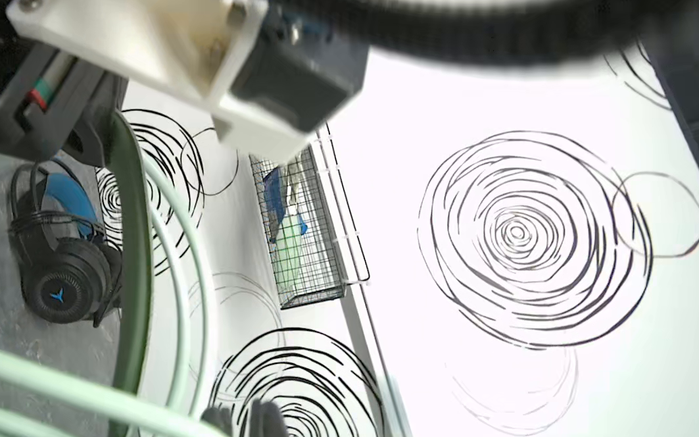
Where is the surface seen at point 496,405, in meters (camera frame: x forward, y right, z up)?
(0.775, 0.207, -0.259)

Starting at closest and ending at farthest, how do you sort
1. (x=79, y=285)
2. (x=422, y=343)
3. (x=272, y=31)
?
(x=272, y=31)
(x=79, y=285)
(x=422, y=343)

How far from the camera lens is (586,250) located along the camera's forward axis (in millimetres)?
798

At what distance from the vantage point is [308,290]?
2.456 ft

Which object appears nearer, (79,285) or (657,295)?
(79,285)

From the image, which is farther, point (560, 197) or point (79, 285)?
point (560, 197)

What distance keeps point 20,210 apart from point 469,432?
714 millimetres

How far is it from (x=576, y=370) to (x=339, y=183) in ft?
1.408

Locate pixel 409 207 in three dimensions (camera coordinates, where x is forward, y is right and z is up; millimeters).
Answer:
(795, 91, 20)

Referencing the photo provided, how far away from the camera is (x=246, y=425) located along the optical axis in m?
0.761

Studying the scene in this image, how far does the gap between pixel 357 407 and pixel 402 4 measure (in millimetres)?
757

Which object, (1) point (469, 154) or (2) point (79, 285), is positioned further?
(1) point (469, 154)

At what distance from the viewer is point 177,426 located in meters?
0.082

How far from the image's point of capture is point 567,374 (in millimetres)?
783

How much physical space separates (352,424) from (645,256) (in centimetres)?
50.2

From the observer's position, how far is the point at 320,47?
0.114m

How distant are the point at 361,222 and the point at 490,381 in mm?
293

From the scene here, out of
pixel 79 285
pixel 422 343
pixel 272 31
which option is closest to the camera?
pixel 272 31

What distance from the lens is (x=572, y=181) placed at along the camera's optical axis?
31.69 inches

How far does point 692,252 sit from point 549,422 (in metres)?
0.313

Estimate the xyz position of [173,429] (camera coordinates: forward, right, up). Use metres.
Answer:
(0.082, -0.034, -0.037)

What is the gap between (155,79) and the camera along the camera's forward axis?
0.359 feet

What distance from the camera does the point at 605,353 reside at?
0.787 meters
